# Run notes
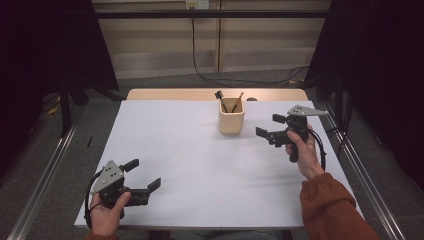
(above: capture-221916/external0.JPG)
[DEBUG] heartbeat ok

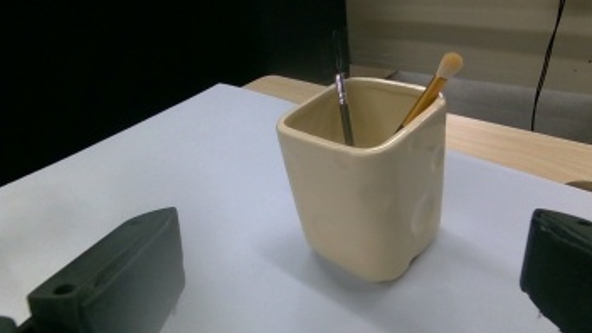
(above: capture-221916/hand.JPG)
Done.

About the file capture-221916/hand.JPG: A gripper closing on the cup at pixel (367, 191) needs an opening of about 97 mm.
